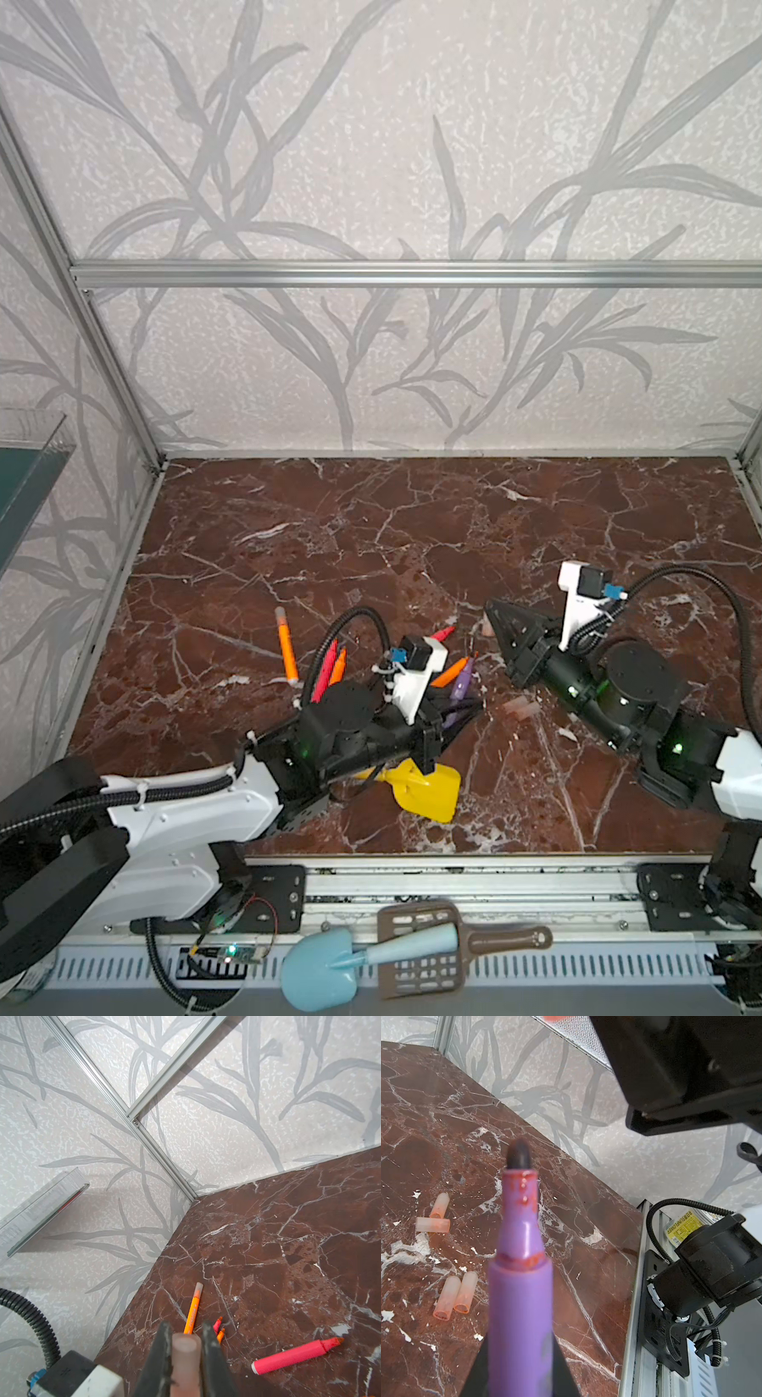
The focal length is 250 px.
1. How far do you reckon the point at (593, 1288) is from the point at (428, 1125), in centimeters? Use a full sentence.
The 3D distance between the point at (593, 1288) and the point at (428, 1125) comes to 36.3 cm.
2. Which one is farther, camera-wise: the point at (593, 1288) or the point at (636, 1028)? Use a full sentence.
Measured from the camera, the farther of the point at (593, 1288) and the point at (636, 1028) is the point at (593, 1288).
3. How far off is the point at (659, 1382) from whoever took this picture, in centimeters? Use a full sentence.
The z-distance from the camera to the point at (659, 1382) is 32.4 cm.
